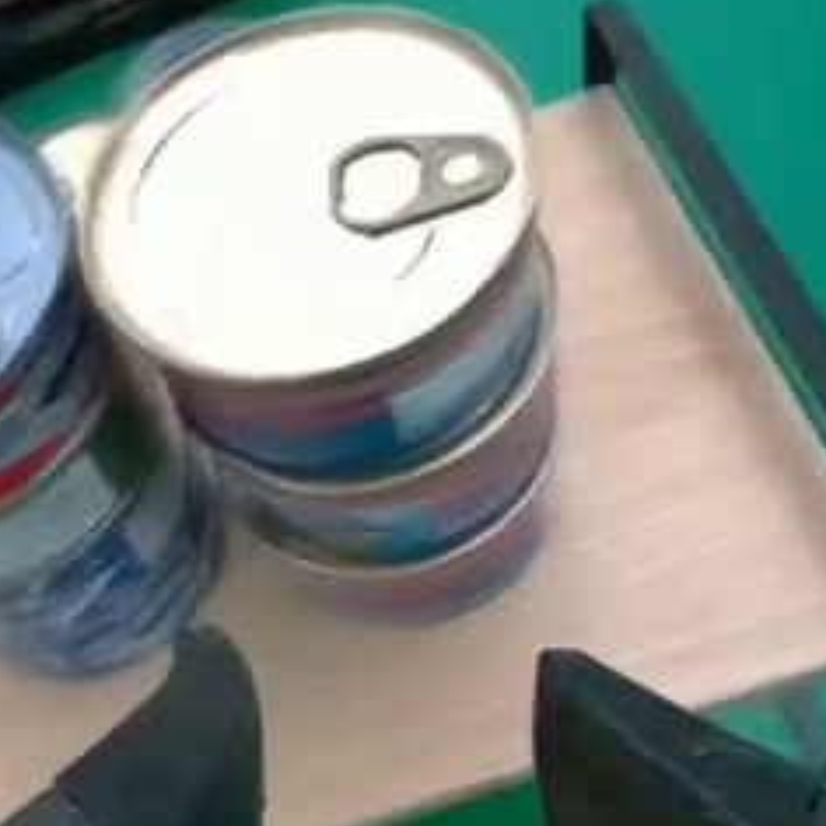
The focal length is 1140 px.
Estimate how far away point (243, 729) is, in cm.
8.8
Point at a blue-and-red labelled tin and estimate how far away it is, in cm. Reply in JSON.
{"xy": [414, 593], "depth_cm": 27.7}
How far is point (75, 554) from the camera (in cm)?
25.8
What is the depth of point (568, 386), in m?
0.317
